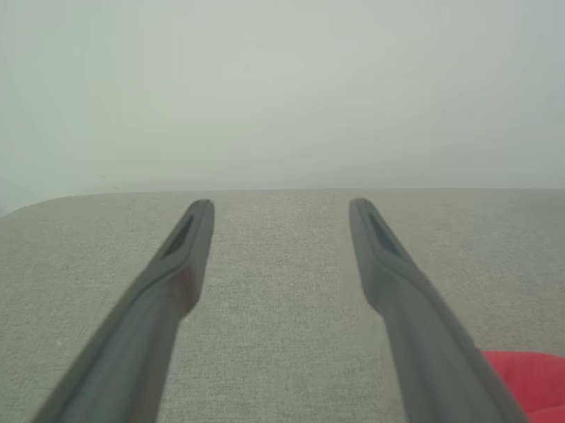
I want to know how far the surface at (10, 410) is from the surface at (185, 261). A rough figure will do. -> 0.24 metres
I want to know how far the surface at (254, 103) is from the surface at (47, 285). A rough figure will do. -> 0.42 metres
I want to know how far the surface at (145, 76) is from the surface at (79, 319). A rough figure will do. -> 0.45 metres
How much distance separates the camera from the surface at (47, 285)? A rough figure will do. -> 0.33 metres
Give me the range from the camera to the surface at (145, 76). A rough figure will do. -> 0.59 metres
i need the depth for the surface at (79, 319)
A rough figure will do. -> 0.29 metres
the depth at the surface at (10, 410)? A rough figure will do. -> 0.23 metres
